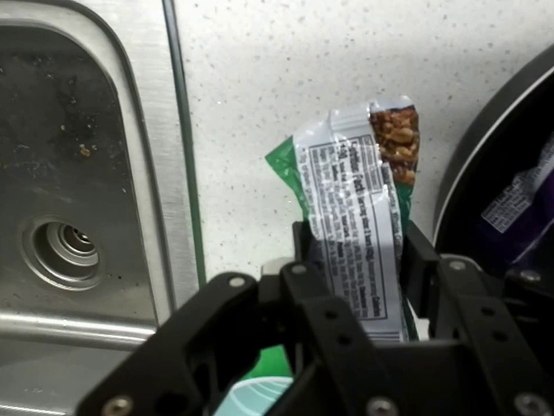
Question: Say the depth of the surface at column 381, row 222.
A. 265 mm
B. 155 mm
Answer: B. 155 mm

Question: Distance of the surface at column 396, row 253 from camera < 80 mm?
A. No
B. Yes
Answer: A. No

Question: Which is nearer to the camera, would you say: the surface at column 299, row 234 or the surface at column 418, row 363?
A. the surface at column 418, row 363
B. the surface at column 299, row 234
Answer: A. the surface at column 418, row 363

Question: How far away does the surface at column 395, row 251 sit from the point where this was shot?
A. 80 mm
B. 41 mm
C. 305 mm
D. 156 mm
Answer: D. 156 mm

